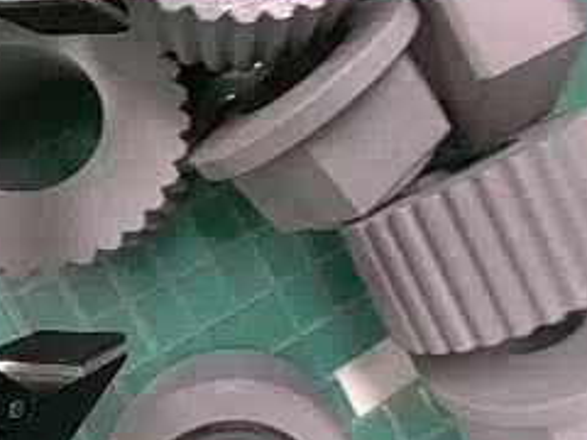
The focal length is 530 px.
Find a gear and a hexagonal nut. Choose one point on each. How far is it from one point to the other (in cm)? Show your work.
Gear: at (13, 199), depth: about 16.3 cm
Hexagonal nut: at (331, 179), depth: about 16.9 cm
Gap in the image plane: about 9.9 cm
Depth gap = 16.9 - 16.3 = 0.6 cm
Distance = sqrt(gap in the image plane^2 + depth gap^2) = sqrt(9.9^2 + 0.6^2) = 9.9 cm
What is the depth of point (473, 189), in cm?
15.5
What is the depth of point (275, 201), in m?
0.187
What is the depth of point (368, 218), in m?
0.175
